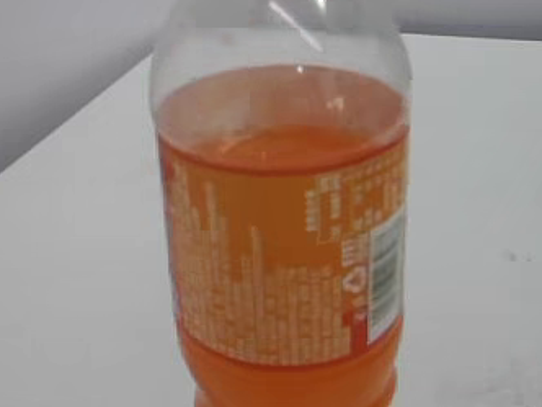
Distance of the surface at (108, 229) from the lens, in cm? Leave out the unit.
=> 43.9
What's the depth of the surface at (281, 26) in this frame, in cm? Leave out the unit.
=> 16.6
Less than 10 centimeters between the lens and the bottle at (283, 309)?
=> No.
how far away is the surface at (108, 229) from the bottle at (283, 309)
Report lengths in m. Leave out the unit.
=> 0.274
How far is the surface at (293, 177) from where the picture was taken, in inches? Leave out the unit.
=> 6.6
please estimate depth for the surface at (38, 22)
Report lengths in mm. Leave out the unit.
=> 584
